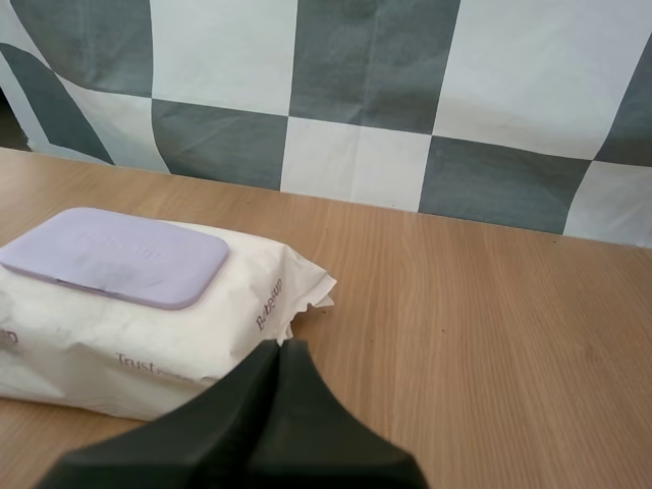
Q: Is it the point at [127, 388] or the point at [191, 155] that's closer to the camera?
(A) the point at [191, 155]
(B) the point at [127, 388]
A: B
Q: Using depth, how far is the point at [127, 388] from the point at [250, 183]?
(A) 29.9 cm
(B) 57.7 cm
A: A
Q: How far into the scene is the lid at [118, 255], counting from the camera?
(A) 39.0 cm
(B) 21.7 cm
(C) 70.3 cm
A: B
